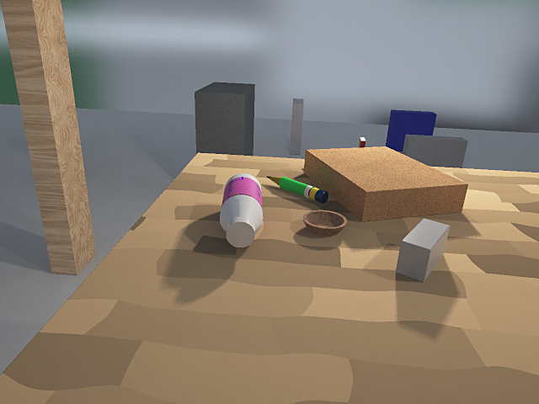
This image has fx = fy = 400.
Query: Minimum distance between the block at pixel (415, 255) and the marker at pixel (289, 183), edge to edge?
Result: approximately 15.1cm
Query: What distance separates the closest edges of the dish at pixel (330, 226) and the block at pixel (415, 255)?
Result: approximately 7.8cm
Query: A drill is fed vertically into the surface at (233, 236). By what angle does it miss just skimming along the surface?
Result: approximately 0°
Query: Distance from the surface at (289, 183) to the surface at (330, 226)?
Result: approximately 13.1cm
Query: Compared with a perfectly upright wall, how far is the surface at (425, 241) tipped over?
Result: approximately 90°
